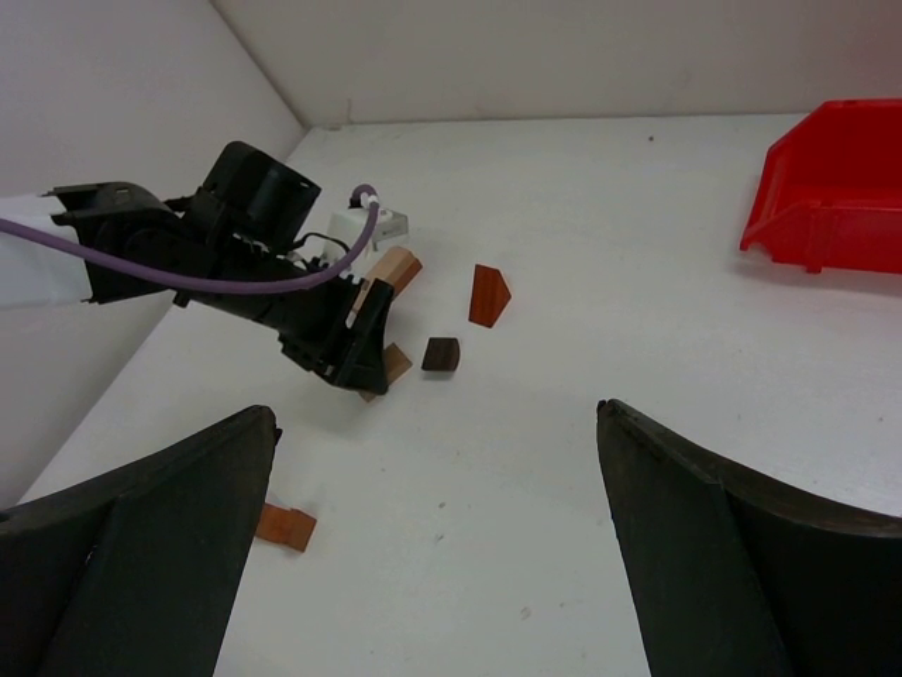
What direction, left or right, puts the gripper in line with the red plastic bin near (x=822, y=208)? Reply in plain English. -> The red plastic bin lies to the gripper's right.
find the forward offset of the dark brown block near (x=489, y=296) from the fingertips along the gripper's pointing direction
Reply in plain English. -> The fingertips would draw even with the dark brown block near (x=489, y=296) after a forward move of 301 mm.
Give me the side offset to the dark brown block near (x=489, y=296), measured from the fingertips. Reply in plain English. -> The side offset from the fingertips to the dark brown block near (x=489, y=296) works out to 42 mm to the right.
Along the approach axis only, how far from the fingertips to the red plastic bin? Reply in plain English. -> Measured along the approach axis, the fingertips are short of the red plastic bin by 244 mm.
